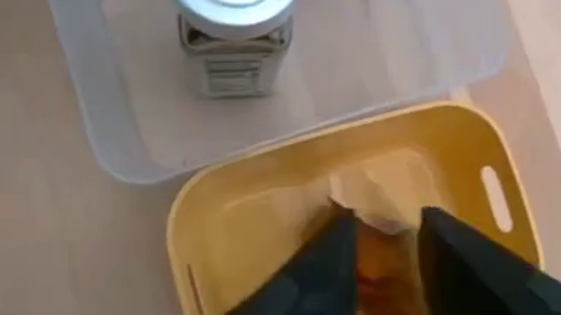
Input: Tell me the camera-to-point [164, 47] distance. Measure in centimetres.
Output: 26.3
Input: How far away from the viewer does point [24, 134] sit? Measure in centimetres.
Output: 25.1
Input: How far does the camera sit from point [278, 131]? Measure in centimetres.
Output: 26.2
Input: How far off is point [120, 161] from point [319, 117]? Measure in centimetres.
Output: 10.7
